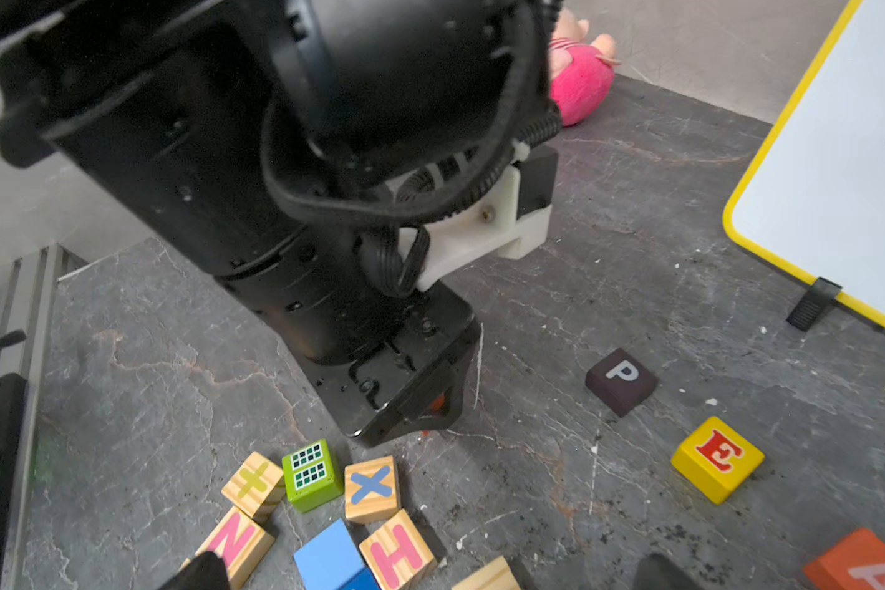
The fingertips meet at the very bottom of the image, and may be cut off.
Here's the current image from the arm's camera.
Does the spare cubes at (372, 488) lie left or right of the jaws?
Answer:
Left, judging by the image.
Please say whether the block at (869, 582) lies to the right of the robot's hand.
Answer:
yes
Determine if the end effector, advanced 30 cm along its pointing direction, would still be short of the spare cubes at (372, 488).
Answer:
no
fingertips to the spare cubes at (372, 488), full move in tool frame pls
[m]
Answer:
The gripper should go 0.039 m to the left, 0.094 m down and 0.115 m forward.
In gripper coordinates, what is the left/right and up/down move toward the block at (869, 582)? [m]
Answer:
The alignment correction needed for the block at (869, 582) in the tool frame is 0.185 m to the right and 0.082 m down.
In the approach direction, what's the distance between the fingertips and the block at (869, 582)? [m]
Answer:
About 0.055 m along the axis.
